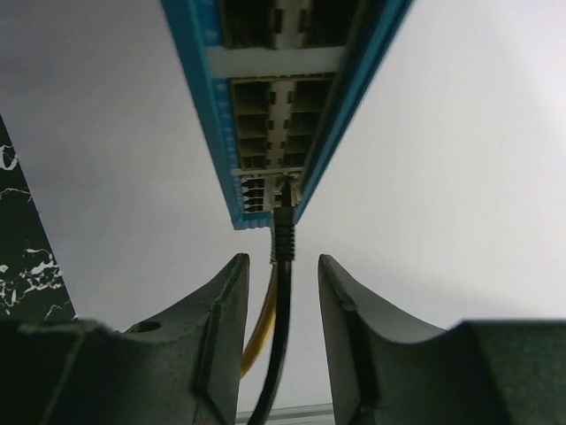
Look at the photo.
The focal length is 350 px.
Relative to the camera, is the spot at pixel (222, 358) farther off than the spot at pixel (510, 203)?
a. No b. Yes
a.

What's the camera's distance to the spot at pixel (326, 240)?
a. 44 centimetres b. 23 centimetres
a.

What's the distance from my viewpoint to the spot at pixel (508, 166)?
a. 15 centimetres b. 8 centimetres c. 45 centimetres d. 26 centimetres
c.

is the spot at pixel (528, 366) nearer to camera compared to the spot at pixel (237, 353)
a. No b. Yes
b.

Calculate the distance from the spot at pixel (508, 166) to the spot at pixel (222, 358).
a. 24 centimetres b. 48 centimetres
b.

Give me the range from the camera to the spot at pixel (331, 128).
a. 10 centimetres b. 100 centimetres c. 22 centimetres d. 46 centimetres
a.

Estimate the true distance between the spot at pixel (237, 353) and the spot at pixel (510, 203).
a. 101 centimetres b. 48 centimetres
b.

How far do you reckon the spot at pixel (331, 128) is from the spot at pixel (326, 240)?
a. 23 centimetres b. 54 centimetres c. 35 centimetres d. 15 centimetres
c.

